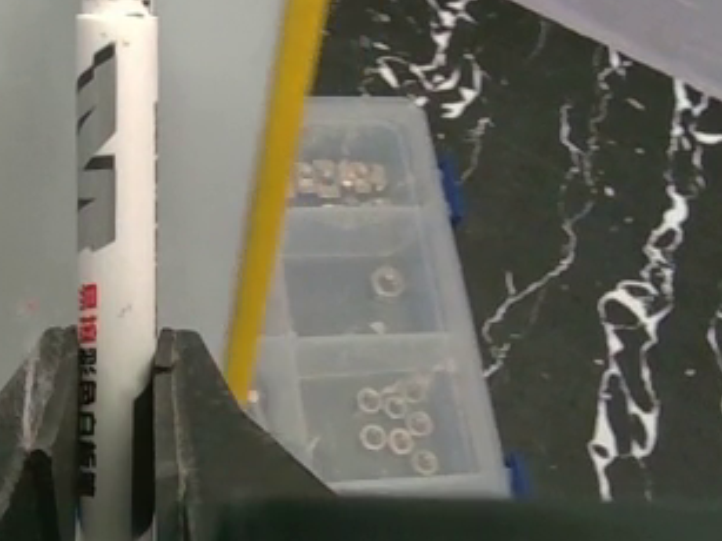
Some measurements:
Query: What distance separates the white marker pen near (116, 81) from the point at (645, 335)? [cm] Answer in a sentence.
Result: A straight line from the white marker pen near (116, 81) to the point at (645, 335) would be 35.9 cm long.
Query: how much further is the point at (645, 335) than the white marker pen near (116, 81) from the cam
[cm] Answer in a sentence.
Result: The depth offset of the point at (645, 335) relative to the white marker pen near (116, 81) is 32.5 cm.
Query: From the camera's point of view, which is nearer: the point at (462, 17) or the point at (403, 161)? Answer in a sentence.
Result: Of the point at (462, 17) and the point at (403, 161), the shallower in depth is the point at (403, 161).
